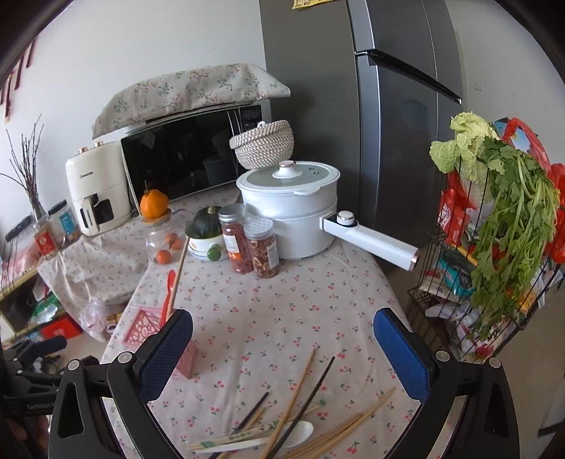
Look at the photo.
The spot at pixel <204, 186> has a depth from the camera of 641 mm.
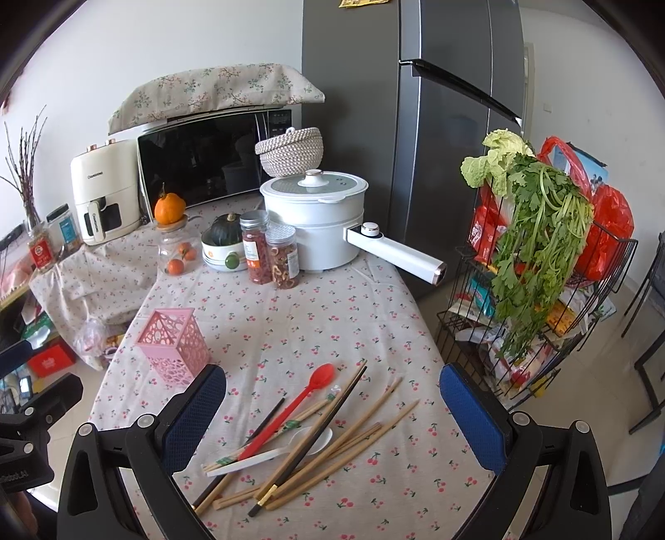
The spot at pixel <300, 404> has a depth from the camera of 322 mm.
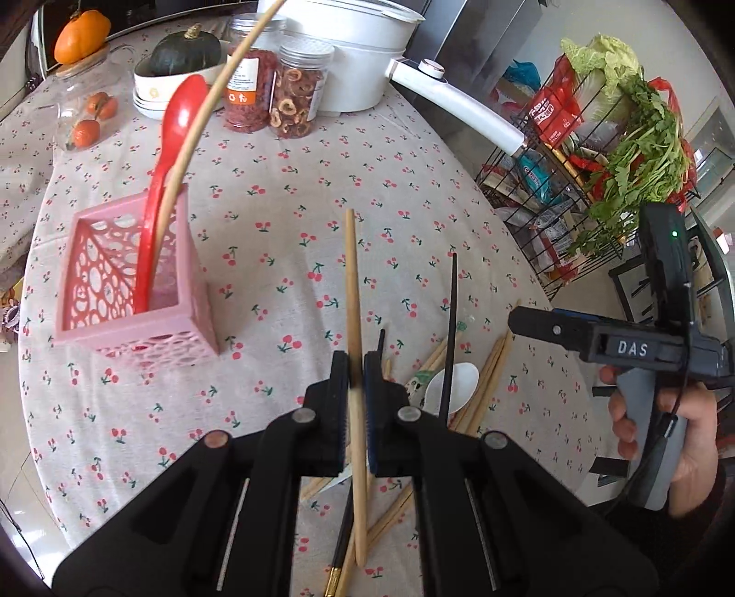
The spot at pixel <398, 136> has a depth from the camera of 369 mm.
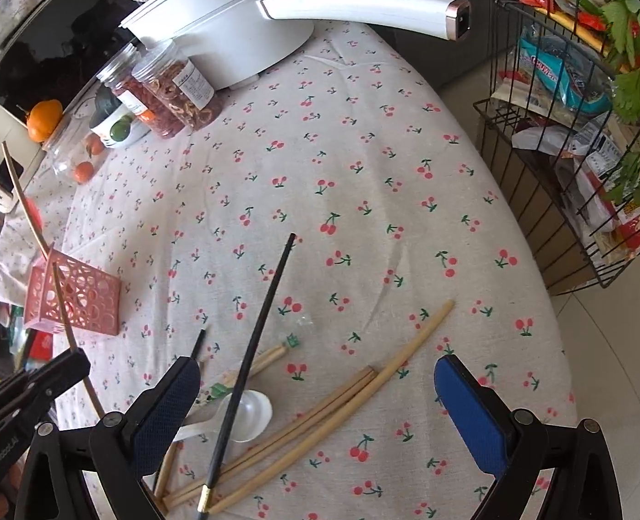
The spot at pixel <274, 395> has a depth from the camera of 173 mm.
